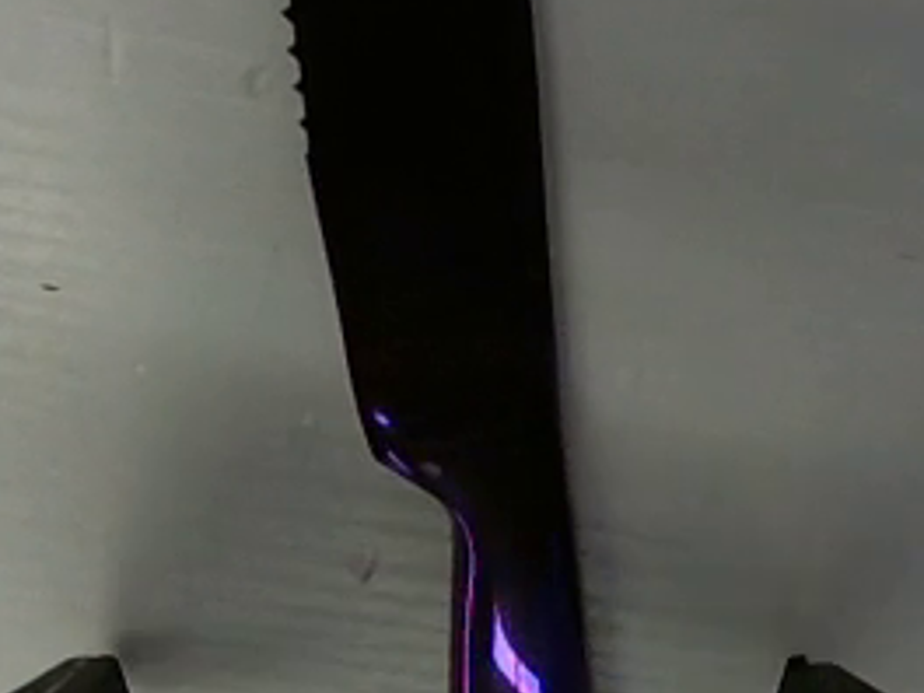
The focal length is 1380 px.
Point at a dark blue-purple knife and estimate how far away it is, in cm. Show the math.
Position in the image: (449, 334)
Edge pixels: (352, 383), (554, 364)
Apparent size = sqrt((554 - 352)^2 + (383 - 364)^2) = 203 px
Physical size ≈ 1.9 cm
Depth = focal length * physical size / apparent size = 1380 * 1.9 / 203 = 12.9 cm
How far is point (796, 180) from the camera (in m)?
0.120
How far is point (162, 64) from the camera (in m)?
0.116
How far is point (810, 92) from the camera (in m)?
0.116
